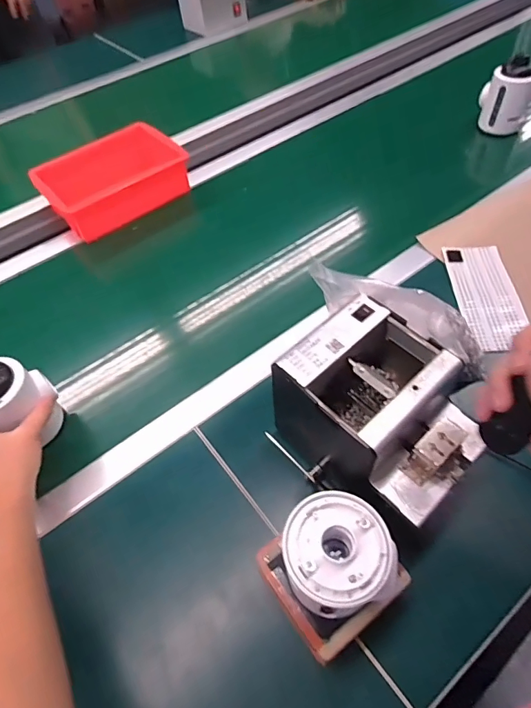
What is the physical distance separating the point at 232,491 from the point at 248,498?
0.021 m

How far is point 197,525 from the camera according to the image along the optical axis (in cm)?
47.9

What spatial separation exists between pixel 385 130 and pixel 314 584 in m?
1.086

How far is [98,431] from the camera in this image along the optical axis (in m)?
0.616

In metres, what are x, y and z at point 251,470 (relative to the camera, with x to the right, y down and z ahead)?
(-0.016, 0.132, 0.491)

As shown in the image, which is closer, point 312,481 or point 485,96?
point 312,481

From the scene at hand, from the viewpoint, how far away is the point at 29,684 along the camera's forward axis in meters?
0.316

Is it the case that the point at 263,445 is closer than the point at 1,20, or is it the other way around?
the point at 263,445

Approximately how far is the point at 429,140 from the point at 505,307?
0.605 metres

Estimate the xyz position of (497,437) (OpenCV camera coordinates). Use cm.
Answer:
(16.4, 5.9, 30.8)

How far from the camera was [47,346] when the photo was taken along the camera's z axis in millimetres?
1180

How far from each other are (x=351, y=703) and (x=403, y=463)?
20.7cm

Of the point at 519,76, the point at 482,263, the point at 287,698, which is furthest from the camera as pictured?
the point at 519,76

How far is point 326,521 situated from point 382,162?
104.9 centimetres

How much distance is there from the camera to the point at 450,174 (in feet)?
3.342

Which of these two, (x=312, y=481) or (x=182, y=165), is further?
(x=182, y=165)

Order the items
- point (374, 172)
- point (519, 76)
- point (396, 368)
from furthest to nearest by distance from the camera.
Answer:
1. point (374, 172)
2. point (519, 76)
3. point (396, 368)

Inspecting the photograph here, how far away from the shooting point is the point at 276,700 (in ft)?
1.246

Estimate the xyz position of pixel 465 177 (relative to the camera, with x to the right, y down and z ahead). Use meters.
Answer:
(0.457, -0.404, 0.998)

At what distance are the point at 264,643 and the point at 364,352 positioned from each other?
299mm

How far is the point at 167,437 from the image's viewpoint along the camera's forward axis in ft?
1.971

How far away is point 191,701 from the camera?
385 mm

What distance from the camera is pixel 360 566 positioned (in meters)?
0.312
